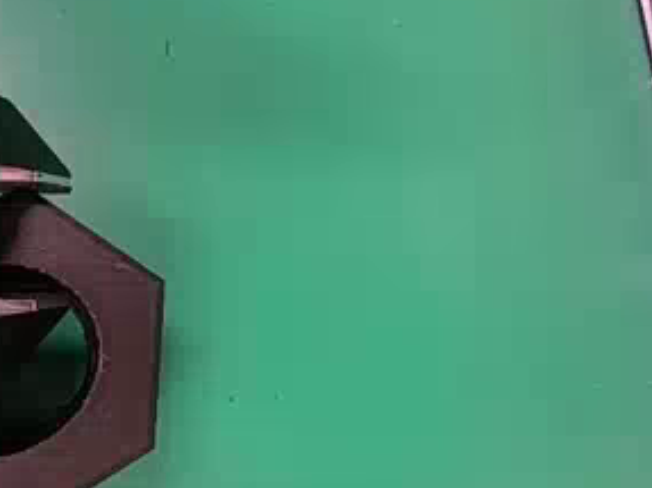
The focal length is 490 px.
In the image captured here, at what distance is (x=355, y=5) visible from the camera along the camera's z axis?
34.0 cm

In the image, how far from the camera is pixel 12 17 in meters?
0.233

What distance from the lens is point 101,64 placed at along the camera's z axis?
0.251m

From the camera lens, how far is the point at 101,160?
24.3 centimetres

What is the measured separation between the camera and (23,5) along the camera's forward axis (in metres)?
0.237

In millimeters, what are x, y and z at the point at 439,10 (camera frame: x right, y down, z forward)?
(84, -176, 378)

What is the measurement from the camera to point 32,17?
238 mm

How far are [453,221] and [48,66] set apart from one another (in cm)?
26.4

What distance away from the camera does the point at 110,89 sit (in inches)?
9.88

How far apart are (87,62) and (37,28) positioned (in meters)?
0.030

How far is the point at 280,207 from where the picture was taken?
28.6cm

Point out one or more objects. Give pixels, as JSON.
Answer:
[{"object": "black hexagonal nut", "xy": [126, 382]}]

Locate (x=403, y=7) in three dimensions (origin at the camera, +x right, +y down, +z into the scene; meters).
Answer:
(0.055, -0.171, 0.360)
